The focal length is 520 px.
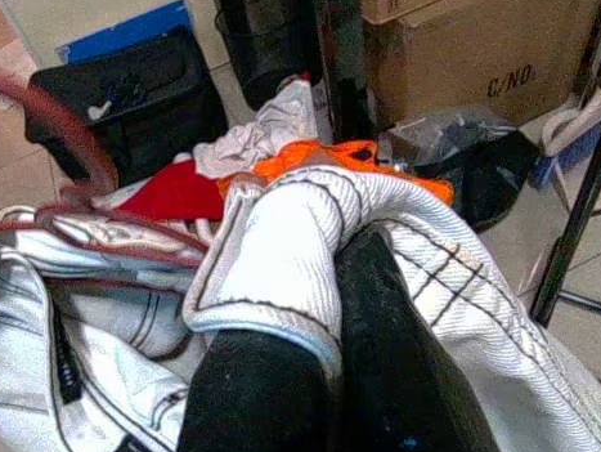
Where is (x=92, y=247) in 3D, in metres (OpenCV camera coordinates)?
(-0.115, 0.012, 0.282)

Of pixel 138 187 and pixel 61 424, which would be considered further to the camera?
pixel 138 187

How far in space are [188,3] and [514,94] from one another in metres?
0.886

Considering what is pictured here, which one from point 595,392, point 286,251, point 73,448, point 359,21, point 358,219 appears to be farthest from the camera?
point 359,21

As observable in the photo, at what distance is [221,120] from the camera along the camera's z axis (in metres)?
1.322

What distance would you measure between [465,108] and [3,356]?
98.7 cm

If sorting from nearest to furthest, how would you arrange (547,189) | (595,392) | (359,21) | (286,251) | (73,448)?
(286,251)
(595,392)
(73,448)
(359,21)
(547,189)

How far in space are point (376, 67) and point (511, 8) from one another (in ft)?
0.852

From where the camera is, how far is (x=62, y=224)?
29.0cm

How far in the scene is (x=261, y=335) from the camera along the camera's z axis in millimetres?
61

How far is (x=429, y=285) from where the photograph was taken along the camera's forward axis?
4.40 inches

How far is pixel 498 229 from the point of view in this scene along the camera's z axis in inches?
42.83

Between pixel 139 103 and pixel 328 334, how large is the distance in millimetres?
1242

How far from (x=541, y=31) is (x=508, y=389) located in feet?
3.564

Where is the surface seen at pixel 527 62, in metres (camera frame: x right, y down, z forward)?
(0.456, -0.330, 1.069)

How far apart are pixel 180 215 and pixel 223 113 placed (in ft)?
1.096

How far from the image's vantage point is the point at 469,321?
0.112m

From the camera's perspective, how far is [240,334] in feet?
0.205

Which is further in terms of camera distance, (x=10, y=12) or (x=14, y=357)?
(x=10, y=12)

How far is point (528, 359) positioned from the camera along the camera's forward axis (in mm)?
113

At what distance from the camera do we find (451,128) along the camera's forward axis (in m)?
1.053

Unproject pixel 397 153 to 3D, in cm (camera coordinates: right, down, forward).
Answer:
(19.9, -15.0, 109.3)

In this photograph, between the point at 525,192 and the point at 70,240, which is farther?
the point at 525,192
